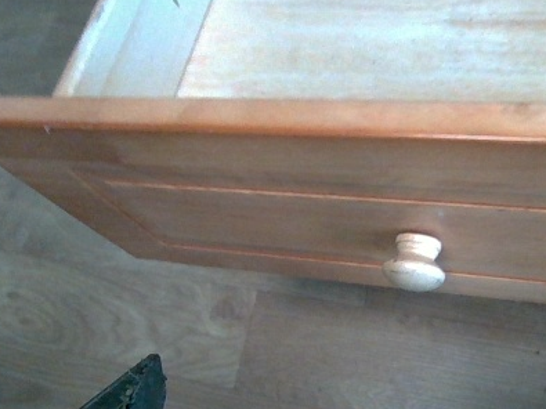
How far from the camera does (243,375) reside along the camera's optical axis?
1.921 ft

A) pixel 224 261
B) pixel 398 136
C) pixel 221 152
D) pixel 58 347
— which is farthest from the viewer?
pixel 58 347

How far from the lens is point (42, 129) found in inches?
8.92

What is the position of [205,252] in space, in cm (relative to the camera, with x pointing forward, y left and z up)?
(30.9, 3.7, -2.7)

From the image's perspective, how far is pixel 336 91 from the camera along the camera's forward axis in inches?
12.54

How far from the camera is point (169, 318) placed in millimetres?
649

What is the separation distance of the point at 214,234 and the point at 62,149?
0.260ft

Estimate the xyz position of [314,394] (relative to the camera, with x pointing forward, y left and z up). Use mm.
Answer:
(550, -42, -195)

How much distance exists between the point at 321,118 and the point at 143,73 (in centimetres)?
17.5

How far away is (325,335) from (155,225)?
333 mm

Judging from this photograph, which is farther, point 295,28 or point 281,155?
point 295,28

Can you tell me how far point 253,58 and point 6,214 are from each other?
602mm

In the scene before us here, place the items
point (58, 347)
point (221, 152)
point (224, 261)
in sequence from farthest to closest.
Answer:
1. point (58, 347)
2. point (224, 261)
3. point (221, 152)

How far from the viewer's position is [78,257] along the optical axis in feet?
2.428

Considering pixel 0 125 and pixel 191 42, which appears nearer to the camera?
pixel 0 125

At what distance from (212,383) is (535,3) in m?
0.474

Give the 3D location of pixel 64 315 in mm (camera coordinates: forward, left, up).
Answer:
(705, 258, -139)

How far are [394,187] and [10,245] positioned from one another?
0.727 m

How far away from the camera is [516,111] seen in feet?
0.500

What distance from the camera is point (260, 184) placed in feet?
0.709

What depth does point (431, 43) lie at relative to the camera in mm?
314

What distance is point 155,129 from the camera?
8.01 inches

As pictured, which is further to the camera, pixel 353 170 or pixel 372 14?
pixel 372 14
